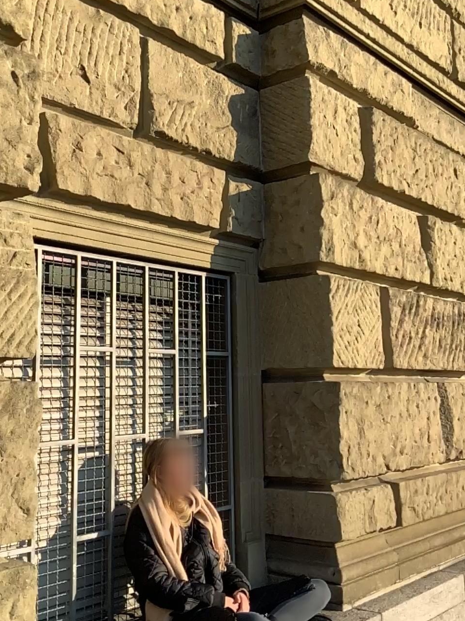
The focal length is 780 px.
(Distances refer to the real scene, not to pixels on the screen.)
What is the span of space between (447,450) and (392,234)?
1281 mm

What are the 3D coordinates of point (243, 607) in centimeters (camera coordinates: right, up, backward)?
(4, -104, -279)

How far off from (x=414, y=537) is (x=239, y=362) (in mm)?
1295

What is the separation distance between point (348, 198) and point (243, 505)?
160cm

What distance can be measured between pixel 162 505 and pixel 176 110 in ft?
5.60

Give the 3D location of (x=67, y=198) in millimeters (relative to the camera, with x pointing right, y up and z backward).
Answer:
(-626, 427, -2922)

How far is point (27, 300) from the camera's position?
2256mm

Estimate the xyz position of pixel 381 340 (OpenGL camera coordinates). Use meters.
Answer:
(0.76, -0.15, -3.99)

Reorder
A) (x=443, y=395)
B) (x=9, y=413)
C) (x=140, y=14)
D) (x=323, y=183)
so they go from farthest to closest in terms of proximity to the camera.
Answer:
(x=443, y=395), (x=323, y=183), (x=140, y=14), (x=9, y=413)

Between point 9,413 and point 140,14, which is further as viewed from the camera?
point 140,14

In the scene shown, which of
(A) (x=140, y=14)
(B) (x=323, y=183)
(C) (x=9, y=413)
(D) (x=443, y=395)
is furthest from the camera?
(D) (x=443, y=395)

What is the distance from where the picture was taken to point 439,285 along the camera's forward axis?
4.58 metres

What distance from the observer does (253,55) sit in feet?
12.9

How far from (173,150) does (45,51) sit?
79 cm

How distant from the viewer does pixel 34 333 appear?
2.39 m

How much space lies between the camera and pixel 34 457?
2.20 meters

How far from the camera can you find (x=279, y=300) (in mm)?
3845

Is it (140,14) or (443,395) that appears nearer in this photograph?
(140,14)

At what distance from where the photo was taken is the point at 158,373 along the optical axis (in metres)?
3.56

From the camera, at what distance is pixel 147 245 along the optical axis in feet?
11.0

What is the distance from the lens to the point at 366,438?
149 inches

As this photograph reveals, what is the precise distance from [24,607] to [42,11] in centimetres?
199
